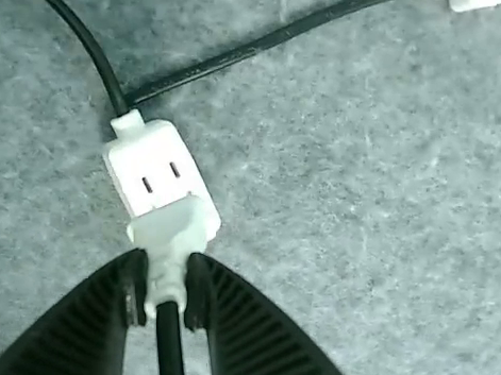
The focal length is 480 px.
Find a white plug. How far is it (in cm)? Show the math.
Pixel: (153, 171)
Endpoints: (121, 198), (195, 164)
Span in the image = √((195 - 121)² + (198 - 164)²) = 81 px
True span ≈ 3.0 cm
Depth = focal length · true span / span in the image = 480 · 3.0 / 81 = 17.8 cm
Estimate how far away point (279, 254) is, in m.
0.209
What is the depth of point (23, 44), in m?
0.183
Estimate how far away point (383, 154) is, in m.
0.202
